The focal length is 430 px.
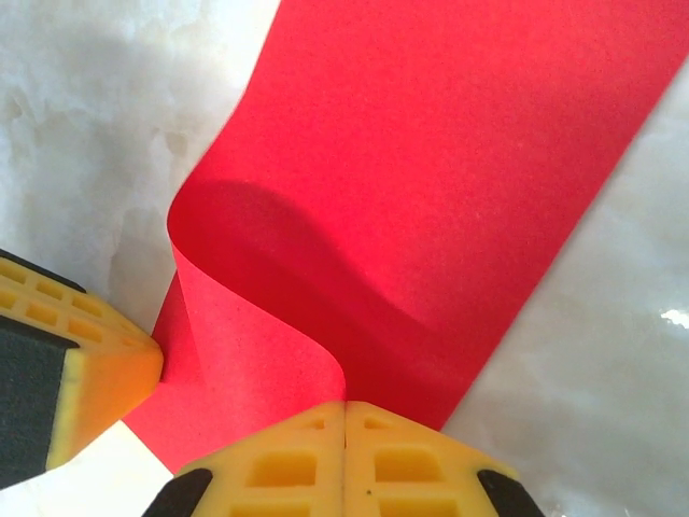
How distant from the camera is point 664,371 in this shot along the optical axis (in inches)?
3.21

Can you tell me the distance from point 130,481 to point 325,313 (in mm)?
106

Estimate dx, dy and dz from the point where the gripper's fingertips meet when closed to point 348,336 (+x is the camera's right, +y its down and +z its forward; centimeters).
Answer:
(0.0, -1.6, 1.6)

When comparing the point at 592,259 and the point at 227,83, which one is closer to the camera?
the point at 592,259

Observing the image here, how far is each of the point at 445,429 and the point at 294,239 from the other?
0.200 ft

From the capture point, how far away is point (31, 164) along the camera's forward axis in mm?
168

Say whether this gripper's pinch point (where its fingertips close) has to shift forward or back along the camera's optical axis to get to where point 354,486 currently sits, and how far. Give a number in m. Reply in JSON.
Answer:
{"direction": "back", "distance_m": 0.034}

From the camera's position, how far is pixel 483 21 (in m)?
0.091

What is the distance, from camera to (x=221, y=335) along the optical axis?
12.3cm

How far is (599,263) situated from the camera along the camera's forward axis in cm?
8.5

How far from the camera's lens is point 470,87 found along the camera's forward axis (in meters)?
0.093

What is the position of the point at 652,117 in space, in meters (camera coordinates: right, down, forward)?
(0.059, -0.028, 0.080)

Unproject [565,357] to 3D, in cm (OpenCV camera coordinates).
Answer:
(4.7, 2.0, 8.9)

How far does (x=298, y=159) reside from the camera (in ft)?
0.371

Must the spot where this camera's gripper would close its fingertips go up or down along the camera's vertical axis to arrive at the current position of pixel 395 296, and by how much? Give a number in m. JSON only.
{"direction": "up", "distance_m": 0.027}

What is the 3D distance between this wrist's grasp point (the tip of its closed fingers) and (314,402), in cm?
2.0

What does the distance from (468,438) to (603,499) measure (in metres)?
0.028

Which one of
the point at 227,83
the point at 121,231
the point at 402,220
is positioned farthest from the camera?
the point at 121,231

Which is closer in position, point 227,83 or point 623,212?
point 623,212

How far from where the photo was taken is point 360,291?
4.21 inches

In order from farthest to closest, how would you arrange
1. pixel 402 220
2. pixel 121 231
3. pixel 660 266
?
pixel 121 231, pixel 402 220, pixel 660 266

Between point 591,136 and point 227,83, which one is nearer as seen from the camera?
point 591,136

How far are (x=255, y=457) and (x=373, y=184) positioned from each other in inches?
2.59

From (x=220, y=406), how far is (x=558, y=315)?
0.320ft

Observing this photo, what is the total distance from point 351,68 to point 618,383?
0.093 m

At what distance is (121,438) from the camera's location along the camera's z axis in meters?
0.153

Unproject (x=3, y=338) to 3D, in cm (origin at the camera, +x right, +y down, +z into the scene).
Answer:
(-7.7, 1.7, 9.5)
